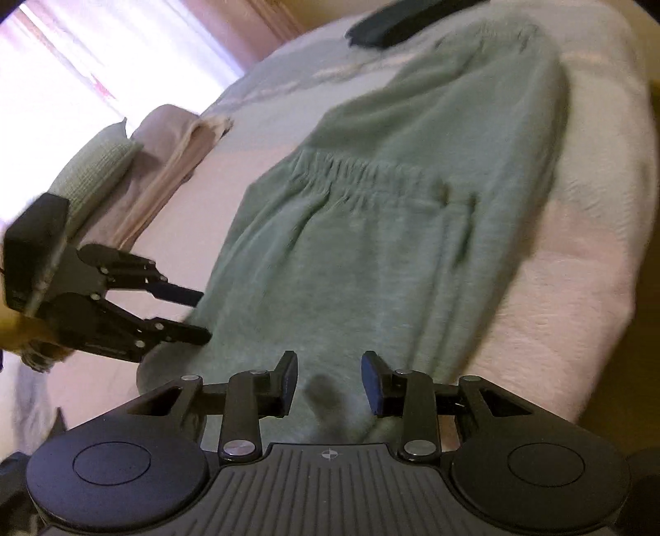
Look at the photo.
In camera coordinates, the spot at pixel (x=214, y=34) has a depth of 1.373 m.
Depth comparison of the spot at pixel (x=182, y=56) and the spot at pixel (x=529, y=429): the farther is the spot at pixel (x=182, y=56).
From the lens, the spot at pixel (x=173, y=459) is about 0.049 m away.
